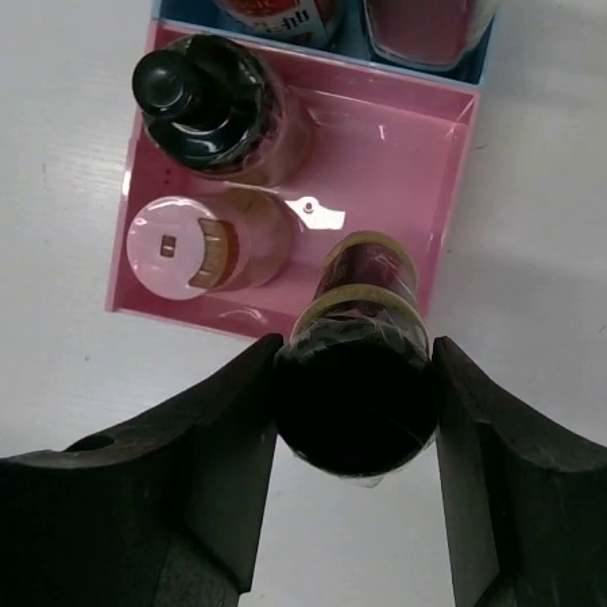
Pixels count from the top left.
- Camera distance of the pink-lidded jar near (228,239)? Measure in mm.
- approx. 238 mm
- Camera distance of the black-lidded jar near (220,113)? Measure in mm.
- approx. 218 mm
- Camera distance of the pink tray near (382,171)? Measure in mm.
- approx. 334 mm
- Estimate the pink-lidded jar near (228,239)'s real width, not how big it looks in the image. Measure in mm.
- approx. 42 mm
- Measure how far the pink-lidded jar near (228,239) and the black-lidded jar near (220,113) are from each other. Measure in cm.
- approx. 5.4 cm
